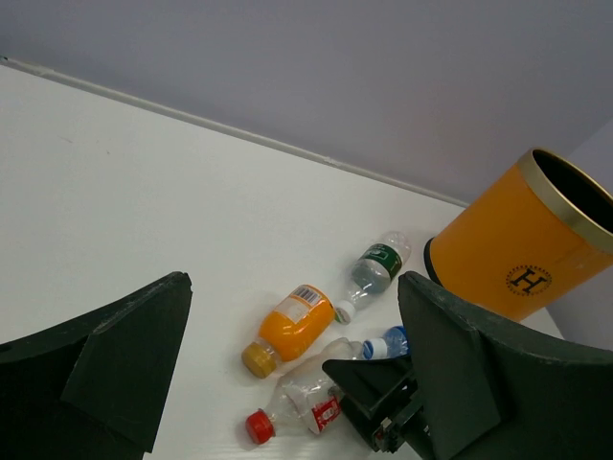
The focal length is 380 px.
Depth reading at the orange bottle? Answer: Approx. 16.8 in.
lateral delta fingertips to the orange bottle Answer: Left 0.5 in.
